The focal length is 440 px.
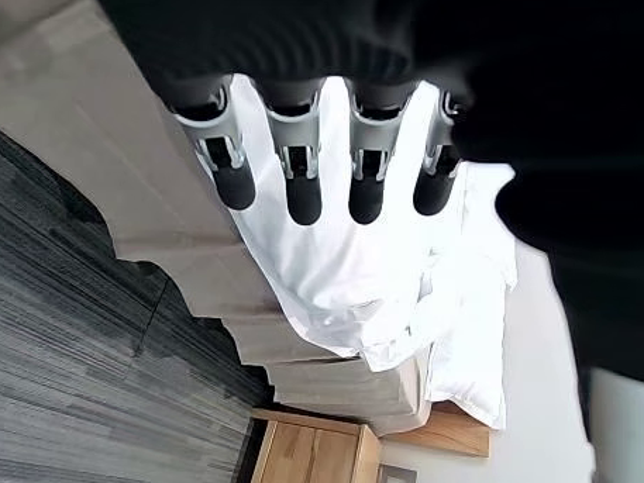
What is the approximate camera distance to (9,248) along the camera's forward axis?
2.284 ft

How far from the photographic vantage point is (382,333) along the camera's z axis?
64.4 cm

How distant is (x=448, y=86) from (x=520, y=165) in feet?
0.049

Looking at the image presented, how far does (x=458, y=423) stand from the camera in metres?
1.331

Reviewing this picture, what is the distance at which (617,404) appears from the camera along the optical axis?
0.069 metres

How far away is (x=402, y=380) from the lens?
0.930 m

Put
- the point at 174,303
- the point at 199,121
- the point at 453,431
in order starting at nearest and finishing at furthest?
the point at 199,121, the point at 174,303, the point at 453,431

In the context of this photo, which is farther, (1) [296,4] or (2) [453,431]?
(2) [453,431]

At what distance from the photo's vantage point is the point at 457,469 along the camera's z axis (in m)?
1.288

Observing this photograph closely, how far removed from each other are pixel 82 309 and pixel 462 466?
3.768ft

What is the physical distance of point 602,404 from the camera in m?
0.072

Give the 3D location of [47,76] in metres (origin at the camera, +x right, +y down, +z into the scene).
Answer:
(-0.238, -0.141, 0.409)

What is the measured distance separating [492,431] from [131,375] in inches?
41.95

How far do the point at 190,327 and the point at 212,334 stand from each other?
80 mm

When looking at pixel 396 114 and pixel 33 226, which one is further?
pixel 33 226

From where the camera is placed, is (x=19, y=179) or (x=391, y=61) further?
(x=19, y=179)

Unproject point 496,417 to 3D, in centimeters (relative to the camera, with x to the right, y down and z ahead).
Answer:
(52.0, 52.3, 125.2)

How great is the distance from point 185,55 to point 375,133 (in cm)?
7.9

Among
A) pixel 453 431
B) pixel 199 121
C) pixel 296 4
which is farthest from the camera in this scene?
pixel 453 431

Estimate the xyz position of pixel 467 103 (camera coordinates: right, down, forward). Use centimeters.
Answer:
(2.0, -1.9, 6.3)

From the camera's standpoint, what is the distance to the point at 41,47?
0.380 meters

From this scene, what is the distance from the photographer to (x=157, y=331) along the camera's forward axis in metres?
0.955

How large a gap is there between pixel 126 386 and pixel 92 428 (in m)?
0.098
